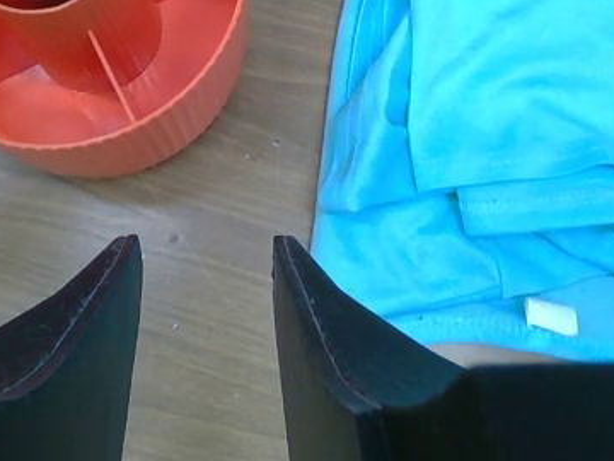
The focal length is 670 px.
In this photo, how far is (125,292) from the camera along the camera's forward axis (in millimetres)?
126

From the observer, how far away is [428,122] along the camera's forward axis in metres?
0.329

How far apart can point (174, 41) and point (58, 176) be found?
3.63 inches

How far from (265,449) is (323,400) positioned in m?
0.269

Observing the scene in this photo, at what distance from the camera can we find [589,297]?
0.340 m

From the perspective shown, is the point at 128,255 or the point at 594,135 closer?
the point at 128,255

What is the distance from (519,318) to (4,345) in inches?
11.19

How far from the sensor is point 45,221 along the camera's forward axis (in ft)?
1.079

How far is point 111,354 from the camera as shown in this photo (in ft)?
0.371

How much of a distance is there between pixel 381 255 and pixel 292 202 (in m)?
0.051

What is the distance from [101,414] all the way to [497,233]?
250 mm

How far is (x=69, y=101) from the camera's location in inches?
12.17

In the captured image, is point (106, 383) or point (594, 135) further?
point (594, 135)

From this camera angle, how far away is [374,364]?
3.22 inches

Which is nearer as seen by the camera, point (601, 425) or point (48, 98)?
point (601, 425)

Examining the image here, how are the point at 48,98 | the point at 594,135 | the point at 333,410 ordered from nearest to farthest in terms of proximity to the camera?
the point at 333,410 < the point at 48,98 < the point at 594,135

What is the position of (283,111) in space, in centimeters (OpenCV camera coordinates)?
(-1.2, -6.1, 34.3)

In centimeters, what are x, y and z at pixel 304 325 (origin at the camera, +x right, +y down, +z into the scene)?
(-0.1, 1.3, 9.7)

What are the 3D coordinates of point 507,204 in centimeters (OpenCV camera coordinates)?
(9.2, -1.3, 32.3)

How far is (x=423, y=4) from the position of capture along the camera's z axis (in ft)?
1.063

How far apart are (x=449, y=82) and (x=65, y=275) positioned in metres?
0.212

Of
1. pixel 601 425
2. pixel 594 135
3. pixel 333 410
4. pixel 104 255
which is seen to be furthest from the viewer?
pixel 594 135

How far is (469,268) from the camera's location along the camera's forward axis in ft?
1.084
